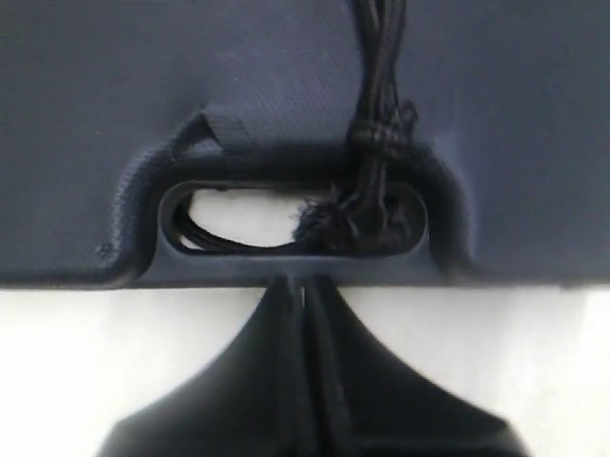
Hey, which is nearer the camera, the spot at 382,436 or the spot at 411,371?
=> the spot at 382,436
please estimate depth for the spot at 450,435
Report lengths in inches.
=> 2.0 inches
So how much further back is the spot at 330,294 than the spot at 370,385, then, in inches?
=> 1.4 inches
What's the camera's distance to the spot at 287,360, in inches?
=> 3.0 inches
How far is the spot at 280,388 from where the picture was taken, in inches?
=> 2.6 inches
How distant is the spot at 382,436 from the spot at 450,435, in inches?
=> 0.3 inches
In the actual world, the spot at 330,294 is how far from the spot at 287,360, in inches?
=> 1.1 inches
